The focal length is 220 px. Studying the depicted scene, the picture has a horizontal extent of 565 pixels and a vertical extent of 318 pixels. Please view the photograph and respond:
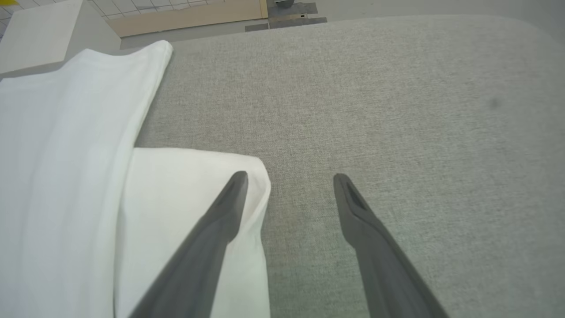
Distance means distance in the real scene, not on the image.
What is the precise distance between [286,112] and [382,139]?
0.066 meters

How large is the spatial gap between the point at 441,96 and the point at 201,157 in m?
0.174

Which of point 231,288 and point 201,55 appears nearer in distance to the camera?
point 231,288

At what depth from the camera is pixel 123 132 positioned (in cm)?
15.0

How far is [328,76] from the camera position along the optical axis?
0.535 ft

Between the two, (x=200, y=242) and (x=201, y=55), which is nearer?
(x=200, y=242)

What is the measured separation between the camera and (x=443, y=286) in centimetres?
11.4

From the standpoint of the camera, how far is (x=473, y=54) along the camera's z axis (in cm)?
17.2

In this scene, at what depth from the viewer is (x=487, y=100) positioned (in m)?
0.154

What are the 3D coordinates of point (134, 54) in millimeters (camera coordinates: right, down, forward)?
(-126, -90, 182)

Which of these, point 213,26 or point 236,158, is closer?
point 236,158

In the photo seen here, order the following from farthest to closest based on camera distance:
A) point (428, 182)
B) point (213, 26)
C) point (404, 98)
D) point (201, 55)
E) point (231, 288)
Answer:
point (213, 26), point (201, 55), point (404, 98), point (428, 182), point (231, 288)

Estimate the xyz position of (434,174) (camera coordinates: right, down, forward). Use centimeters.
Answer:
(9.5, 1.0, 13.4)

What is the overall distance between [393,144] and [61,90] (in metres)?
0.258

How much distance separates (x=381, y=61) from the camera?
0.550 ft

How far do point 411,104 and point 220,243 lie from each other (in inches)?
6.01

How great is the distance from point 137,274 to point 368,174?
145 mm

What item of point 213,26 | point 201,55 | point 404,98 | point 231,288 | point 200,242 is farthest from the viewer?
point 213,26

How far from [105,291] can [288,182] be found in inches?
4.64

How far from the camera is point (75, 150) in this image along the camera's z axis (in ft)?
0.479

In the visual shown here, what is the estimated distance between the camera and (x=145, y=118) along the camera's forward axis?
6.13 inches

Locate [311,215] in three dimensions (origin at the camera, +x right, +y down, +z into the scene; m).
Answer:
(0.017, 0.033, 0.126)

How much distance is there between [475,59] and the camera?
17.0 centimetres
